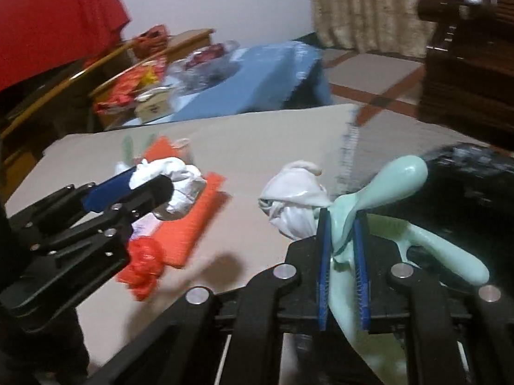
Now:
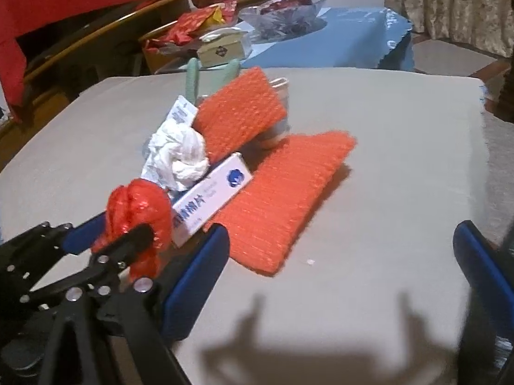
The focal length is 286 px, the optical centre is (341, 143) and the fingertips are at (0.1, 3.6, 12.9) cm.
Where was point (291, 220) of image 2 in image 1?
[187, 233]
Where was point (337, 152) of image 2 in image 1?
[211, 186]
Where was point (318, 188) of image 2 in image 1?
[201, 211]
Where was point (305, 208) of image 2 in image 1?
[195, 224]
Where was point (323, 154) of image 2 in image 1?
[205, 188]
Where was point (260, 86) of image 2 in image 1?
[167, 149]
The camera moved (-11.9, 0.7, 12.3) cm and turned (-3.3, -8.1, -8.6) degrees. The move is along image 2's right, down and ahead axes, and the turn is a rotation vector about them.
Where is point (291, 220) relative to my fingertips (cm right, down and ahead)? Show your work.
Same point in image 1: (187, 233)
Lens distortion: too large to triangulate
Depth by eye ≈ 21.2 cm
Right of the camera ≈ -3.9 cm
Down from the camera ≈ 5.9 cm
From the fingertips = (right, down, depth) - fingertips = (-3.9, 5.9, 21.2) - (0.1, 3.6, 12.9) = (-4.0, 2.3, 8.3) cm
Between the fingers? no
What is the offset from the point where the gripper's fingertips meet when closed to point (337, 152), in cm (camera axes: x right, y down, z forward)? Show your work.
Same point in image 1: (211, 186)
Lens distortion: too large to triangulate
Depth by eye ≈ 24.1 cm
Right of the camera = (x - centre x) * depth / focal length = (337 - 341) * 24.1 / 286 = -0.3 cm
Down from the camera = (y - centre y) * depth / focal length = (152 - 143) * 24.1 / 286 = 0.8 cm
From the fingertips = (right, down, depth) - fingertips = (-0.3, 0.8, 24.1) - (0.1, 3.6, 12.9) = (-0.4, -2.8, 11.2) cm
Between the fingers? no
